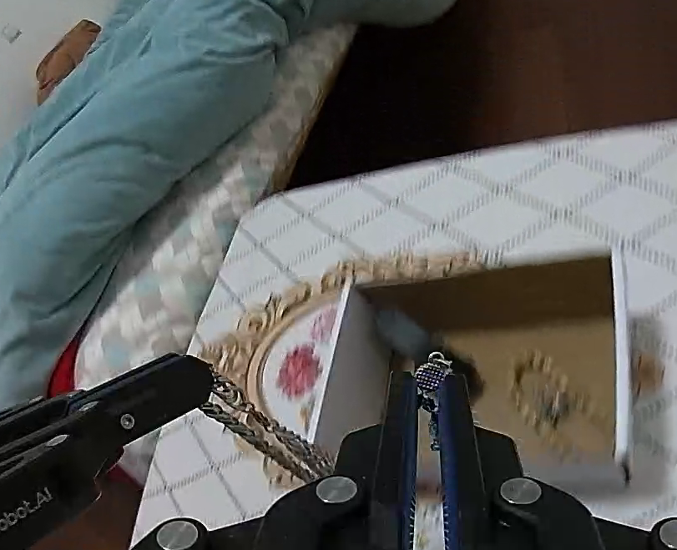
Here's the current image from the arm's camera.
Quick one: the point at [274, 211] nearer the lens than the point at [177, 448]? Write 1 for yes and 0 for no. 0
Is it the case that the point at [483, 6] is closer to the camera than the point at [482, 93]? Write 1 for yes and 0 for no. 0
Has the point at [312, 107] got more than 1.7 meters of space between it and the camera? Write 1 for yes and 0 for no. 0
